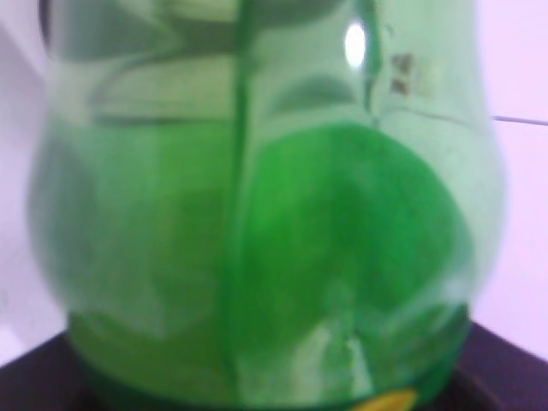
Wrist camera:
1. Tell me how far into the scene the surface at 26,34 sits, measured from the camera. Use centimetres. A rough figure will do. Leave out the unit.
17
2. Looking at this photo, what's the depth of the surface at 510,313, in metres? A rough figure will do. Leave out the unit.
0.30
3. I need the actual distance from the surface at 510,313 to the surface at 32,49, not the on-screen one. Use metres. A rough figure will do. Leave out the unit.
0.33
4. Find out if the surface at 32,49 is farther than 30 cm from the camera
no
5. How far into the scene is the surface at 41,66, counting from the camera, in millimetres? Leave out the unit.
179
